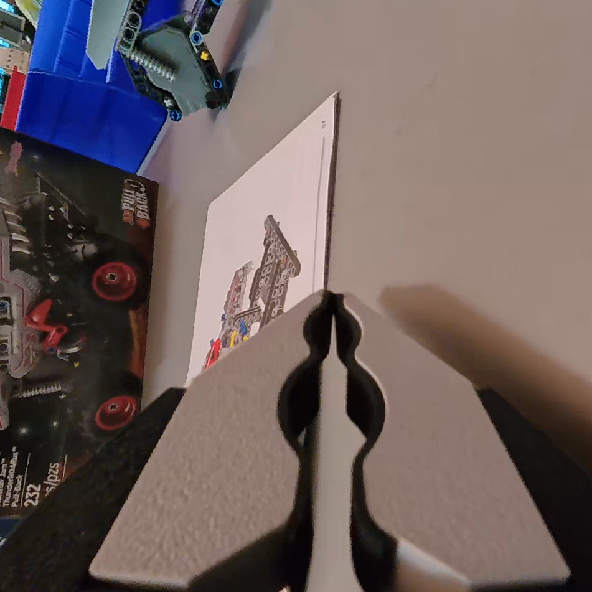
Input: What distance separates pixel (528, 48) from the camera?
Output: 133 mm
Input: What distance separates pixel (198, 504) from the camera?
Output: 72 mm
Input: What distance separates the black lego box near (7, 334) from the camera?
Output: 326 mm
